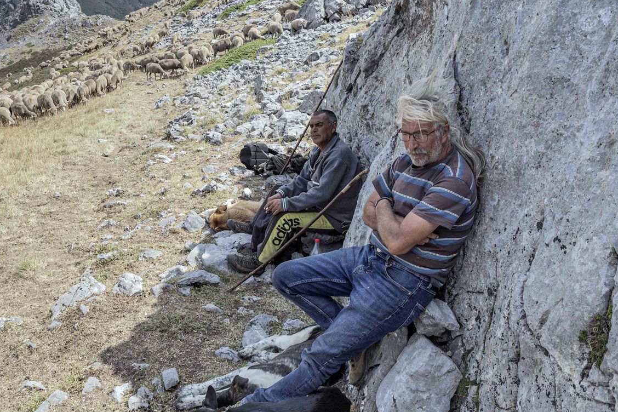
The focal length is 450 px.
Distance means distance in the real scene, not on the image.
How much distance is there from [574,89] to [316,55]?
13.8m

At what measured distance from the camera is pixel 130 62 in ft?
92.3

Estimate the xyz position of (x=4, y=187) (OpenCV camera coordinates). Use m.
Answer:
(-7.03, -0.42, 10.00)

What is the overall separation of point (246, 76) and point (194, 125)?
462cm

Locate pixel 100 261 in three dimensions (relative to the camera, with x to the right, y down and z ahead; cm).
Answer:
(-327, 87, 694)

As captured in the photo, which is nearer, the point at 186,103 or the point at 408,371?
the point at 408,371

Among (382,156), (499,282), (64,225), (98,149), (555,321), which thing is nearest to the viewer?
(555,321)

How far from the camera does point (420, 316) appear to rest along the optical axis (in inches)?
144

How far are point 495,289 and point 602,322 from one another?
2.86ft

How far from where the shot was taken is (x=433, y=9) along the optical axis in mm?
5309

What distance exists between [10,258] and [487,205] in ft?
24.7

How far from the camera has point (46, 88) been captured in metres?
21.8

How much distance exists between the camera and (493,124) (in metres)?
3.55

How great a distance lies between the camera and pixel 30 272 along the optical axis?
6892 mm

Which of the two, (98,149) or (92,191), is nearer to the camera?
(92,191)

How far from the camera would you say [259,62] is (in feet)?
60.7

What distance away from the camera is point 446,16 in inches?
183

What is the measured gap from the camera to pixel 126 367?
482 centimetres

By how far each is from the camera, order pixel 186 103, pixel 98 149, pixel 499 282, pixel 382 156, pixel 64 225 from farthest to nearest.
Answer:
pixel 186 103 > pixel 98 149 > pixel 64 225 > pixel 382 156 > pixel 499 282

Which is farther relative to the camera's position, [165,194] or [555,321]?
[165,194]

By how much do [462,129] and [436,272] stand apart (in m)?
1.21

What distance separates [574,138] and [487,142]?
2.69ft

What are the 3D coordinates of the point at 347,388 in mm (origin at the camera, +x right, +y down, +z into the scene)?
(344, 1685, 4271)
